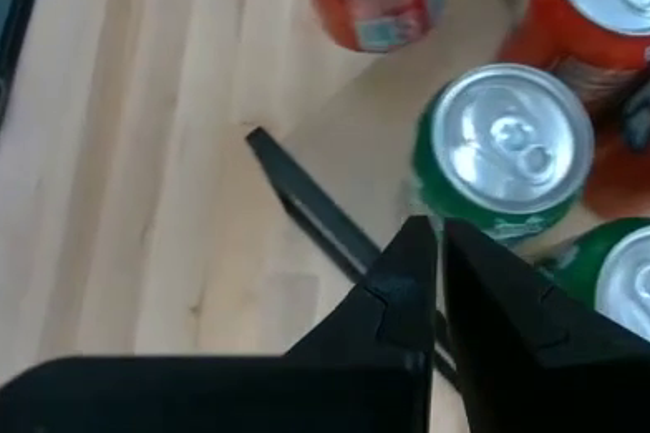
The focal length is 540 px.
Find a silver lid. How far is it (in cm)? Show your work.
Pixel: (509, 121)
Endpoints: (431, 139), (592, 139)
Size in pixels = 592 - 431 = 161 px
Physical size ≈ 5.5 cm
Depth = focal length · physical size / size in pixels = 540 · 5.5 / 161 = 18.4 cm
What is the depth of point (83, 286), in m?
0.411
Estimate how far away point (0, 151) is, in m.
0.437
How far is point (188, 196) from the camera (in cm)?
43.6
